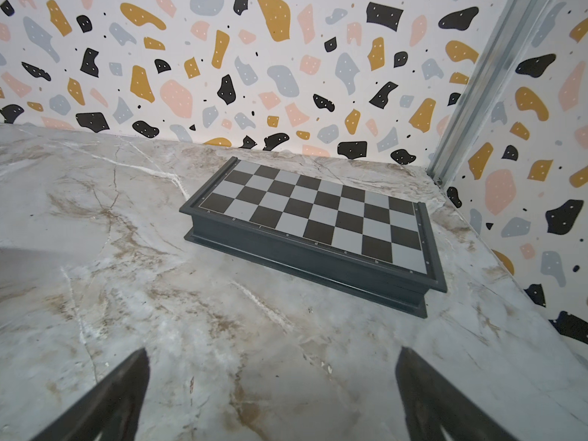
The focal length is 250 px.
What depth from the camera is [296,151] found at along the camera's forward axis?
49.2cm

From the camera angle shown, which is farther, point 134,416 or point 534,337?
point 534,337

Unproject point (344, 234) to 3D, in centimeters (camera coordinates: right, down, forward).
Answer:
(4.7, 1.3, 24.9)

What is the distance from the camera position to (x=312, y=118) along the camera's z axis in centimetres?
45.8

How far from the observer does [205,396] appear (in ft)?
0.538

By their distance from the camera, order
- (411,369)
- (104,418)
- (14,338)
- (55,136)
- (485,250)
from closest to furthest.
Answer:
1. (104,418)
2. (411,369)
3. (14,338)
4. (485,250)
5. (55,136)

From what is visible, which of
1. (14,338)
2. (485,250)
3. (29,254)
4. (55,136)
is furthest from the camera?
(55,136)

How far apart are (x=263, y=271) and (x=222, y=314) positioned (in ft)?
0.184

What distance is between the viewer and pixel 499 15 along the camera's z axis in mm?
386

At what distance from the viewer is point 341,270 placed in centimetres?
23.9

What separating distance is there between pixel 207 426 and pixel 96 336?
0.107 m

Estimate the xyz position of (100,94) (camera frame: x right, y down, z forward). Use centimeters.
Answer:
(-34.6, -21.0, 42.1)

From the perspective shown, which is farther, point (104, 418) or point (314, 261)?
point (314, 261)

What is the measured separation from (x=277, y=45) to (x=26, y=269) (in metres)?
0.413

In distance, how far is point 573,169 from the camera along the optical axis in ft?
1.039

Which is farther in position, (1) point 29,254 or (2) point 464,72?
(2) point 464,72

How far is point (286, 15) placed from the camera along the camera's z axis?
37.4 cm

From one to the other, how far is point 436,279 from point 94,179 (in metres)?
0.415

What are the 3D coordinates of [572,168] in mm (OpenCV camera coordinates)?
(320, -56, 318)

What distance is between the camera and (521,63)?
0.386 metres

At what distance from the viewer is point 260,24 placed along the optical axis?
37.8 centimetres

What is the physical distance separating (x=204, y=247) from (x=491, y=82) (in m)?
0.478

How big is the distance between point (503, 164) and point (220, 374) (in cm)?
46.3
